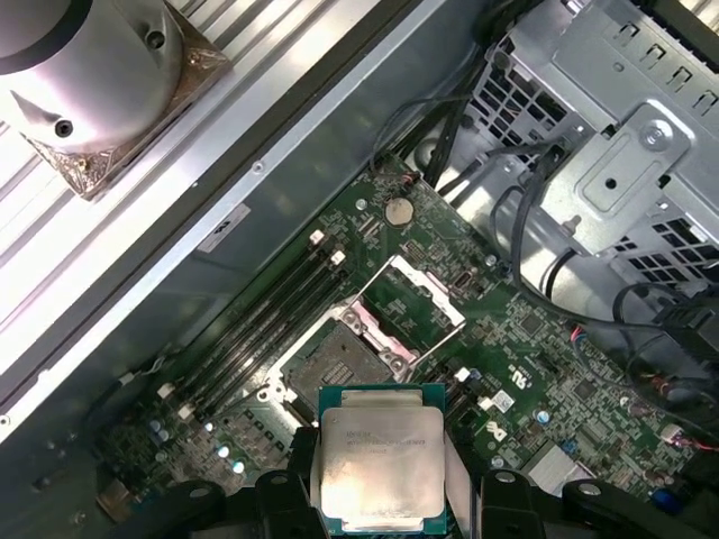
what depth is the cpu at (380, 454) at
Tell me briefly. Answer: Depth: 15.5 cm.
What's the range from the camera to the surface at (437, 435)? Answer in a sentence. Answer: It's roughly 15.6 cm from the lens.
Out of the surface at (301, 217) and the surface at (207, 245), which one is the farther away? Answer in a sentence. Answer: The surface at (301, 217) is the more distant one.
